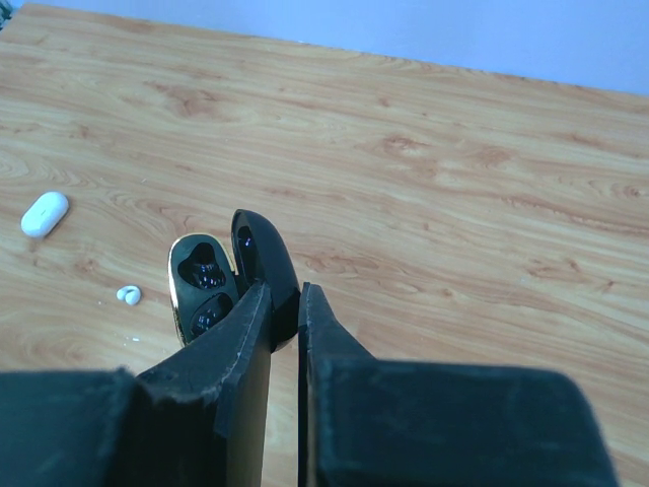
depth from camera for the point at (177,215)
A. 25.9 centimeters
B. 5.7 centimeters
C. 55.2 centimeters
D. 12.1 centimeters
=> C. 55.2 centimeters
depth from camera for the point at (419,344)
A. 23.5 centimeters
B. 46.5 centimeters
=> B. 46.5 centimeters
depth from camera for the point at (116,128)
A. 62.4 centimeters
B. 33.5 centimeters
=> A. 62.4 centimeters
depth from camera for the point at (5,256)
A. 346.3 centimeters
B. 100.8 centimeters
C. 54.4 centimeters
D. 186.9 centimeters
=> C. 54.4 centimeters
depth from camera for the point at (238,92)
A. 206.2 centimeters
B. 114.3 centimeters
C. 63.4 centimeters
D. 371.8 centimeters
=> C. 63.4 centimeters
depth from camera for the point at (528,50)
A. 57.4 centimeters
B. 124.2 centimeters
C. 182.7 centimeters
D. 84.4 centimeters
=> A. 57.4 centimeters
